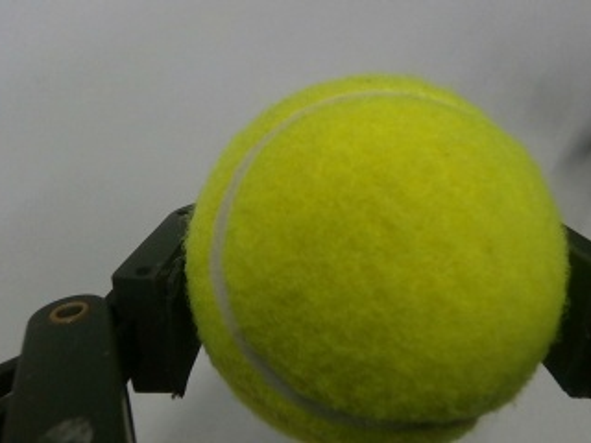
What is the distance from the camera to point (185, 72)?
0.215 metres

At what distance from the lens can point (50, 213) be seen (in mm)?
178

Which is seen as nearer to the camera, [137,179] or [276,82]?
[137,179]

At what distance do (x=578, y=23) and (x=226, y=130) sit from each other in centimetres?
29.4

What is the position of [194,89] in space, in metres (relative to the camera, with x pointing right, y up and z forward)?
(-0.053, 0.070, 0.213)

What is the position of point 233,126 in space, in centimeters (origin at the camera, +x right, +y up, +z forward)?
(-3.2, 4.9, 21.0)

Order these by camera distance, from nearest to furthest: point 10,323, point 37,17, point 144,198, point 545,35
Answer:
point 10,323 → point 144,198 → point 37,17 → point 545,35

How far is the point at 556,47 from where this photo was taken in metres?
0.287

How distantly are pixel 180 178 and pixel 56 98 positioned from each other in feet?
0.232

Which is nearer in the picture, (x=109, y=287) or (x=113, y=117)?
(x=109, y=287)

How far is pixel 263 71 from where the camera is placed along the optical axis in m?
0.226

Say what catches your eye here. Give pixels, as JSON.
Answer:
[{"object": "ball", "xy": [377, 259]}]

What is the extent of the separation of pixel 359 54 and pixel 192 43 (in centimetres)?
9.8

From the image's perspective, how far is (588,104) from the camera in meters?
0.274

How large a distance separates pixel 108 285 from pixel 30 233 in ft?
0.130

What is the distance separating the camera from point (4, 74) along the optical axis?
7.68 inches

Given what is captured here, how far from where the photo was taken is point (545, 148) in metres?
0.252

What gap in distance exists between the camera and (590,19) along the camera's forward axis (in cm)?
30.6
